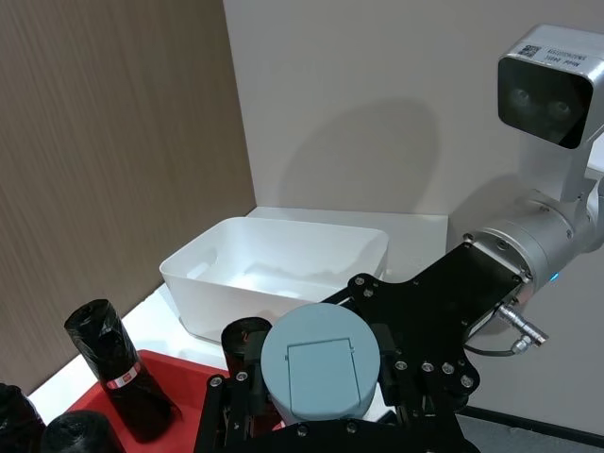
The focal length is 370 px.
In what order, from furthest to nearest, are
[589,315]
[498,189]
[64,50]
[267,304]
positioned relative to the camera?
[589,315] > [498,189] > [64,50] > [267,304]

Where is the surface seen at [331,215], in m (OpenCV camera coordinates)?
(0.068, -0.015, 0.906)

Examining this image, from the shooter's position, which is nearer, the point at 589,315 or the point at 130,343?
the point at 130,343

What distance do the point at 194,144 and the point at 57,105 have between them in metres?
0.29

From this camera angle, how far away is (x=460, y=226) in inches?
33.04

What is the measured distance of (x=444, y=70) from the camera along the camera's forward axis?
2.339 ft

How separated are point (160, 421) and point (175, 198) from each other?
423 mm

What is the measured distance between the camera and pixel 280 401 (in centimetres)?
15.2

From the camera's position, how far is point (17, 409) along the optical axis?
0.916 feet

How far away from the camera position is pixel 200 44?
0.75m

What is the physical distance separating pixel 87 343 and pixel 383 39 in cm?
70.4

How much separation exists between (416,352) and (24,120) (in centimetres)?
52.2

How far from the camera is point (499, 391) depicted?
1021mm

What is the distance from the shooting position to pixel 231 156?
2.900ft

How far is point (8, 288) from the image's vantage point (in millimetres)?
452

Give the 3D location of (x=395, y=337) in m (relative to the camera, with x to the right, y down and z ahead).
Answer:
(0.049, 0.062, 0.199)

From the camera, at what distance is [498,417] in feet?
3.51

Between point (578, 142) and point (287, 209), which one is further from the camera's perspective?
point (287, 209)

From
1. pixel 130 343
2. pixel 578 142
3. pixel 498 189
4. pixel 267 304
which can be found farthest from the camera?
pixel 498 189

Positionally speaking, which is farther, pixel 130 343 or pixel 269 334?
pixel 130 343

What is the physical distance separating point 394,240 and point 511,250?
0.54 meters

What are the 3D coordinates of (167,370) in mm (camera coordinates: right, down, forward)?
(-154, 168, 417)

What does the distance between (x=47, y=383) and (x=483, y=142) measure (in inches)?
33.22
